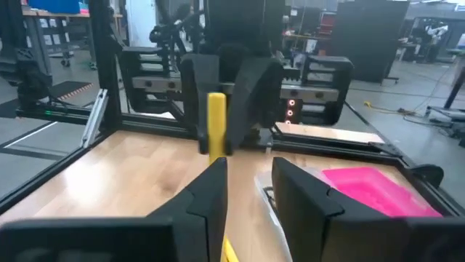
How far to the side of the end effector does the held pen at (216, 131) lie (cm)?
Answer: 1.8 centimetres left
What's the depth of the held pen at (216, 131) in this frame (cm)?
Answer: ~12.5 centimetres
